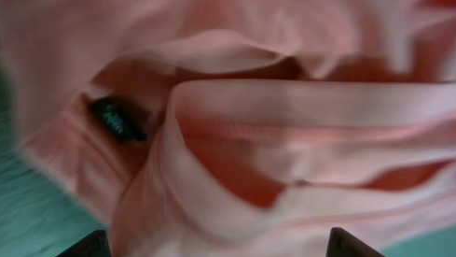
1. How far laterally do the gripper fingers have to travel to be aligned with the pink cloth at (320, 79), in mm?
Right: 34 mm.
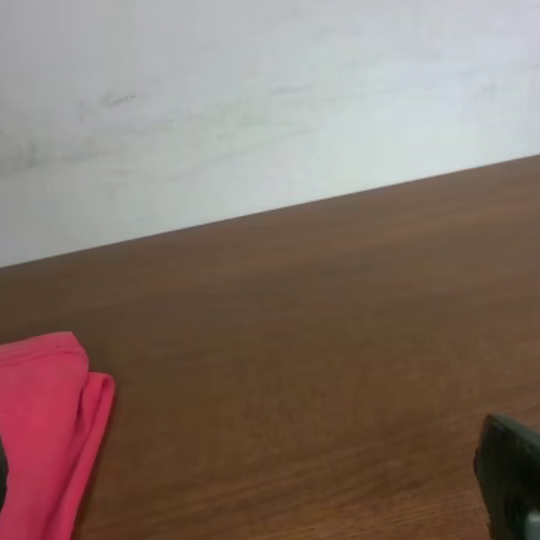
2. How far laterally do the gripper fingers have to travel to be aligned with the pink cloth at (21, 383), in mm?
Left: 157 mm.
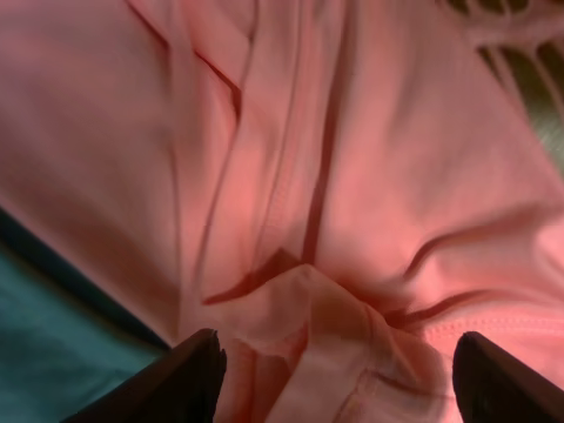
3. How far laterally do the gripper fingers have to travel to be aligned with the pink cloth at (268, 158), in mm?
Left: 22 mm.
